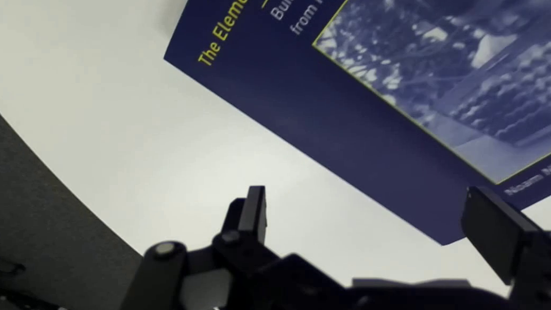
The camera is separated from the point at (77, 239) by 208 centimetres.
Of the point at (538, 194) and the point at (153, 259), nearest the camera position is the point at (153, 259).
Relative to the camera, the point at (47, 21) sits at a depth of 25 centimetres.
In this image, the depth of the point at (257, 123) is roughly 26 centimetres.
